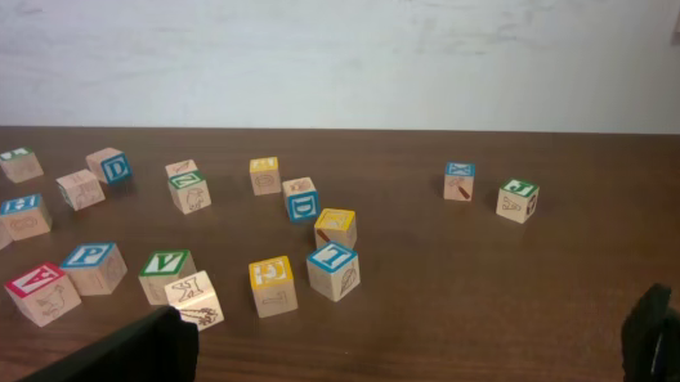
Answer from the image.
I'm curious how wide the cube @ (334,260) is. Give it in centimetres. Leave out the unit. 4.4
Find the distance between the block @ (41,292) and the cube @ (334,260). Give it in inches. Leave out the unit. 8.6
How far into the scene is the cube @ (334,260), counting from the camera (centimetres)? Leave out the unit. 33.1
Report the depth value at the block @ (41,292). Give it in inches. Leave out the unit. 12.2
